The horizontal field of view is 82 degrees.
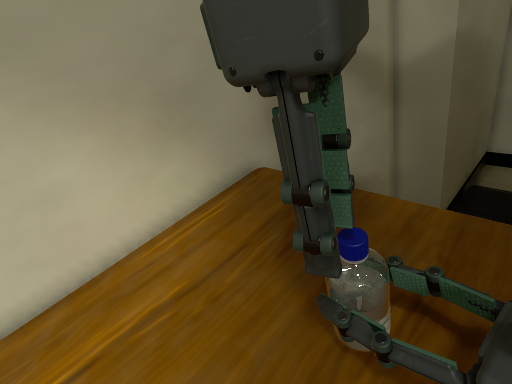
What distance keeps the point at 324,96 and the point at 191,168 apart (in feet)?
1.559

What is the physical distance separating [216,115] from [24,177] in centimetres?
36.6

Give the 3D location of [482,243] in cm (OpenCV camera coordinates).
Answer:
(30.8, 7.0, 40.1)

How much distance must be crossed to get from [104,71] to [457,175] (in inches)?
59.63

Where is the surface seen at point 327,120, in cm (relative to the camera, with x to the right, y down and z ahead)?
(5.2, -5.2, 21.5)

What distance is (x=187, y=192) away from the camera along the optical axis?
649 mm

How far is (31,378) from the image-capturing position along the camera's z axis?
0.392 metres

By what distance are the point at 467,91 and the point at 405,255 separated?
1129 millimetres

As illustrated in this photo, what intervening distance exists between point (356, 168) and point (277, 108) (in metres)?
1.052

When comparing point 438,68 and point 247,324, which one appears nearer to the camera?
point 247,324

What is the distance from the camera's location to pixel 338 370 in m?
0.310

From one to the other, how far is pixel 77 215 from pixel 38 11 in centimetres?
31.0

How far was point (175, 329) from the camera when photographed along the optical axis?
40.3cm

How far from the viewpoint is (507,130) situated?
1.594 m

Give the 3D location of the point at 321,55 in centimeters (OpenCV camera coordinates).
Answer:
(2.7, -5.6, 12.0)

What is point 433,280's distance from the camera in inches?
10.75

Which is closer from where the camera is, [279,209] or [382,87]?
[279,209]

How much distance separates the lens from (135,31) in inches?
19.88

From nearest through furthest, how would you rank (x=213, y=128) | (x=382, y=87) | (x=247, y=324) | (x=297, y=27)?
(x=297, y=27) → (x=247, y=324) → (x=213, y=128) → (x=382, y=87)

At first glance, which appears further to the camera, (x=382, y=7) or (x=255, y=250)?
(x=382, y=7)

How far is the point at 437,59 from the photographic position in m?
1.034

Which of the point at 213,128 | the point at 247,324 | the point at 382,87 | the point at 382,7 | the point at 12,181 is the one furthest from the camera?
the point at 382,87

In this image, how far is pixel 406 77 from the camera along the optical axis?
113.5 centimetres
